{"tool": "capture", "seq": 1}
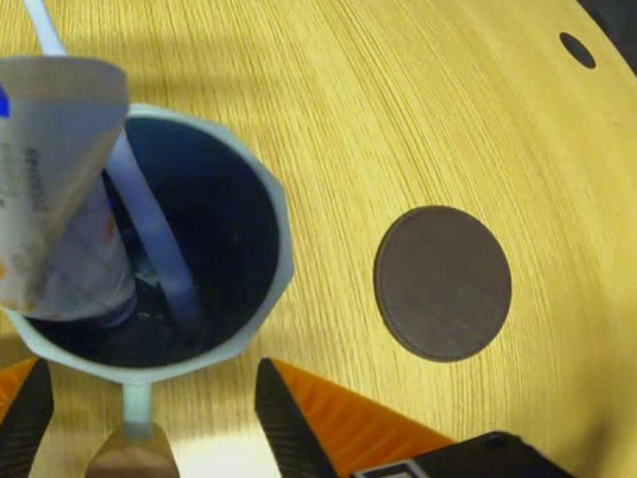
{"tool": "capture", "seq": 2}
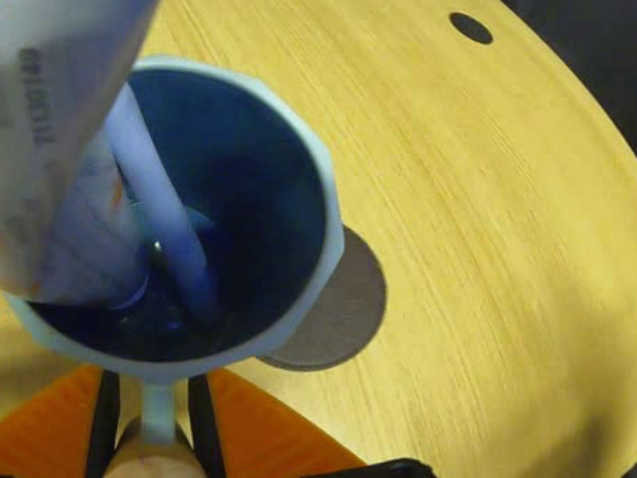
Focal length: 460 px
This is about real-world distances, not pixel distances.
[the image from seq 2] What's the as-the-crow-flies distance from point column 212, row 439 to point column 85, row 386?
roughly 4.7 centimeters
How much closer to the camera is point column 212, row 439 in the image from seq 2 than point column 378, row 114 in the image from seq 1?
21.1 centimeters
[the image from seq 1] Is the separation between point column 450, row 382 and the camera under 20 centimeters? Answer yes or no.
no
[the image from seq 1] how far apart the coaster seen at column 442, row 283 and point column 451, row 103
roughly 16.7 centimeters
